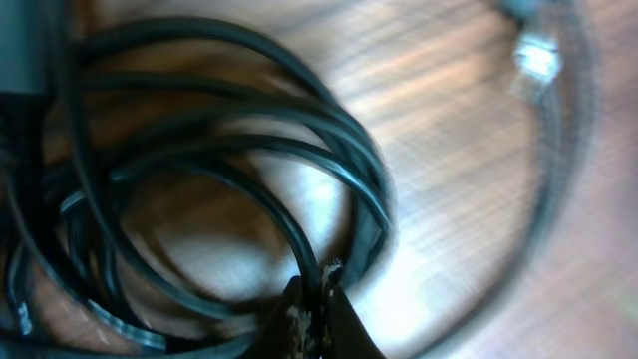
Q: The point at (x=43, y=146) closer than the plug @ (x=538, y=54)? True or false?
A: True.
